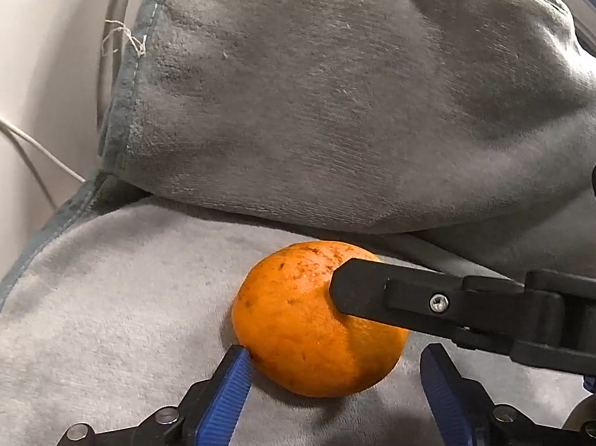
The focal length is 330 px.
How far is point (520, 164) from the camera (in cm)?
17.3
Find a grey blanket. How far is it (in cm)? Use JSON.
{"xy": [450, 130], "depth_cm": 16.7}
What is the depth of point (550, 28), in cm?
11.9
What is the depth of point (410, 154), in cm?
17.4
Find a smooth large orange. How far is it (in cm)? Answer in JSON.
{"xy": [318, 352], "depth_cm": 11.0}
